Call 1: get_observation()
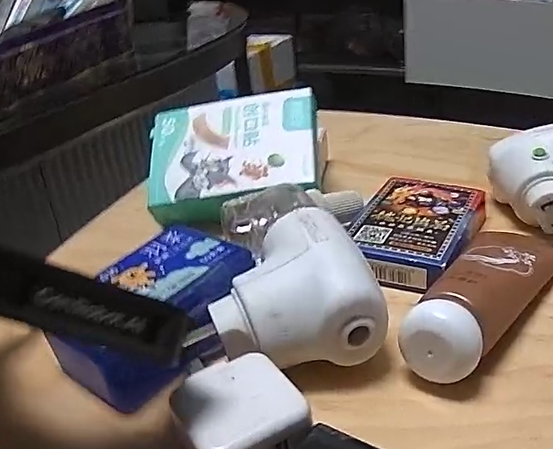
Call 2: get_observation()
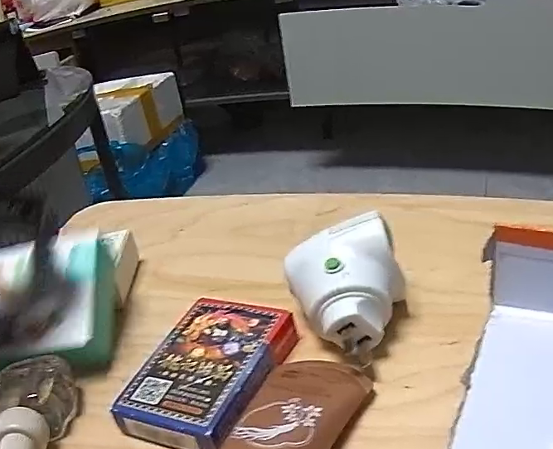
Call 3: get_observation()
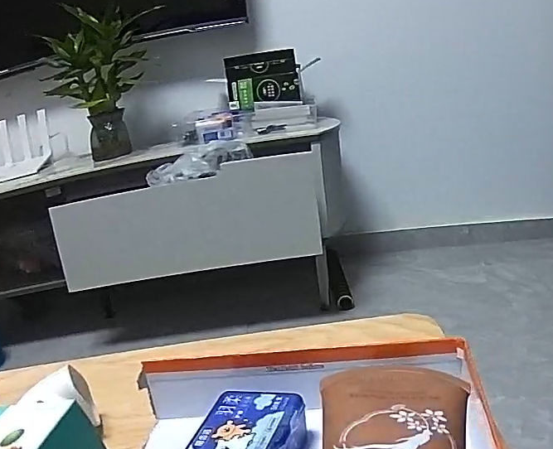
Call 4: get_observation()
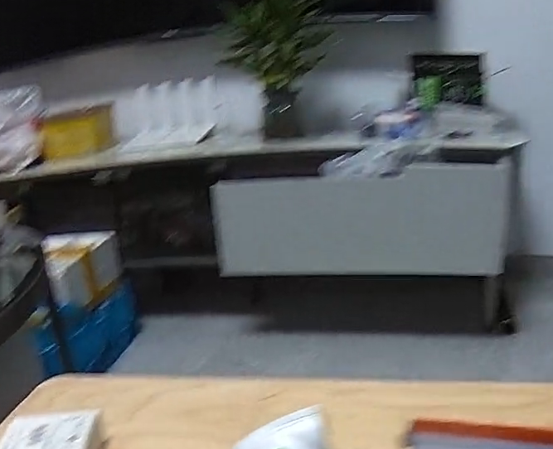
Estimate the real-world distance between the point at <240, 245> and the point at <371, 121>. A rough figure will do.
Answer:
Around 43 centimetres.
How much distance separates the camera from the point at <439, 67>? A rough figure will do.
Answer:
Around 154 centimetres.
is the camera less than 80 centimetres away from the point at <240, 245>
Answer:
No.
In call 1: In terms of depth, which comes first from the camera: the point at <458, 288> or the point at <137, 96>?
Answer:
The point at <458, 288>.
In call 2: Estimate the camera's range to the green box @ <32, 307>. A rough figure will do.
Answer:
Around 32 centimetres.
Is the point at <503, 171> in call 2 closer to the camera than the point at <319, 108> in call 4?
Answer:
Yes.
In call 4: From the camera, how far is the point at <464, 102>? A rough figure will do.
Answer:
Around 154 centimetres.
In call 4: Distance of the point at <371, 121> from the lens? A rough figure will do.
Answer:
Around 147 centimetres.
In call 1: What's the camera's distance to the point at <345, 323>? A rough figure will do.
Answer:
Around 22 centimetres.
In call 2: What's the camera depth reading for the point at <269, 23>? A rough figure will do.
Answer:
Around 144 centimetres.
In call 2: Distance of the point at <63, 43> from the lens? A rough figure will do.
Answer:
Around 155 centimetres.
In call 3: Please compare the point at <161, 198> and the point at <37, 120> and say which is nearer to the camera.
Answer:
The point at <161, 198>.
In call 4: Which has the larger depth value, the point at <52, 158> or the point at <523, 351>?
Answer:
The point at <52, 158>.
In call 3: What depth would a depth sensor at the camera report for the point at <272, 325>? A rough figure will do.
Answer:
Around 150 centimetres.
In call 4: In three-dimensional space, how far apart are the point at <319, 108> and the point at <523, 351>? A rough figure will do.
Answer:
Around 88 centimetres.
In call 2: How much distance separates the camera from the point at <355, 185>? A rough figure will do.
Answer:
Around 136 centimetres.
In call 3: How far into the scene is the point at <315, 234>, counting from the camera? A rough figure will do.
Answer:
Around 139 centimetres.
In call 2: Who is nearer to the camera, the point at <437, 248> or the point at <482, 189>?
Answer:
The point at <437, 248>.
